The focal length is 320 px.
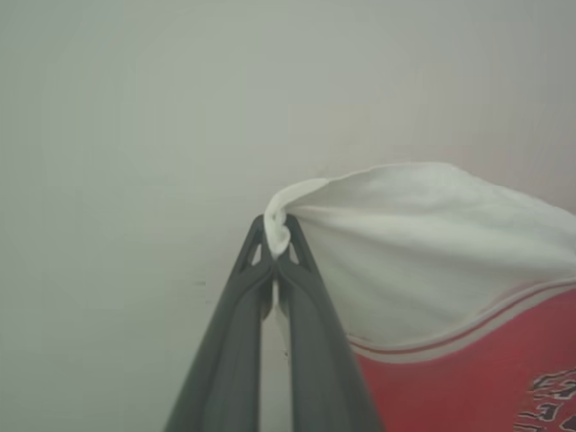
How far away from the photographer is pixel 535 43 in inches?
8.31

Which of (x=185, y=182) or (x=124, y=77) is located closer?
(x=124, y=77)

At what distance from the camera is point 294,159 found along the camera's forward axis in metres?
0.241

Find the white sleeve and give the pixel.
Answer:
(422,256)

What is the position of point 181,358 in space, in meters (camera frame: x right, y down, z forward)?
(-0.111, 0.149, 0.333)

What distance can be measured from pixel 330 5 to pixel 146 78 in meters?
0.136

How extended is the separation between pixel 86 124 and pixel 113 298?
16.3 cm

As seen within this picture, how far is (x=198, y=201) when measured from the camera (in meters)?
0.255

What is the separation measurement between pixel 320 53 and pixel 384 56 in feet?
0.147

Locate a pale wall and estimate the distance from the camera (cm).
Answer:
(69,108), 22.2 cm

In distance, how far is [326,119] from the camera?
22.9 cm

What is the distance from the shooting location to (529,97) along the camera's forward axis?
0.226 metres

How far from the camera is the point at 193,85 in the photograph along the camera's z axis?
8.57 inches

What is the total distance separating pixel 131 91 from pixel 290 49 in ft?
0.385

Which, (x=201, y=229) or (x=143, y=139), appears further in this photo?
(x=201, y=229)

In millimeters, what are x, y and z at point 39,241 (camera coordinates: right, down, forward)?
(-218, 22, 270)

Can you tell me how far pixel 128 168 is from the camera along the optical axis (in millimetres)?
242

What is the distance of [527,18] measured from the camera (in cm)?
20.4
